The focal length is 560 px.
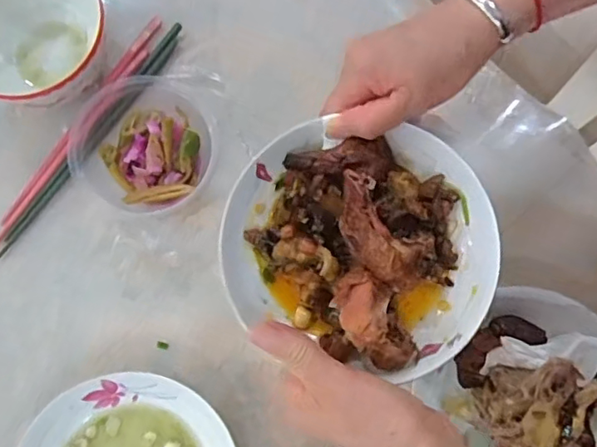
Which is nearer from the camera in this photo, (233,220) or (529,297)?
(233,220)

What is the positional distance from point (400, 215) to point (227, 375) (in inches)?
8.06

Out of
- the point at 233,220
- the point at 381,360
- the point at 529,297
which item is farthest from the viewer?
the point at 529,297

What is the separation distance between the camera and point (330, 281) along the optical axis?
337 mm

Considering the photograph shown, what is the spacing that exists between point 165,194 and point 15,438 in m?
0.226

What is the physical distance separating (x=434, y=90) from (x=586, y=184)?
22.8cm

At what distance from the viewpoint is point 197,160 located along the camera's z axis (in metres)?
0.469

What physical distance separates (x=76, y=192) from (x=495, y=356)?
361 millimetres

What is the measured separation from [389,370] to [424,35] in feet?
0.645

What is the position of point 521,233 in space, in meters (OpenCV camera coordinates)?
(0.189, 0.008, 0.470)

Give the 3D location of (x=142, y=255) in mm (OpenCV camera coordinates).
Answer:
(-131, 27, 467)

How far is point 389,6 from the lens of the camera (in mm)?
507

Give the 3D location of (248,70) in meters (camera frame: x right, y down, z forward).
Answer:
(-0.045, -0.139, 0.502)

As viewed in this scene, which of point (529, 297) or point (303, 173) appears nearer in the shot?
point (303, 173)

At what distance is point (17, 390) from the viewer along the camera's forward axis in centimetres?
45.1

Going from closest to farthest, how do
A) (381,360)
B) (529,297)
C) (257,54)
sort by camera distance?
(381,360) < (529,297) < (257,54)

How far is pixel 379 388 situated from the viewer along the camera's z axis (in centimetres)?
30.1

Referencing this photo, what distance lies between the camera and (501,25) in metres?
0.323

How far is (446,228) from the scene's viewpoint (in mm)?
355

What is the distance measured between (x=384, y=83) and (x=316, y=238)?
0.338 feet

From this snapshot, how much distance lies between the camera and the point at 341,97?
0.347m

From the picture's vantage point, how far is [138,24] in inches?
20.04
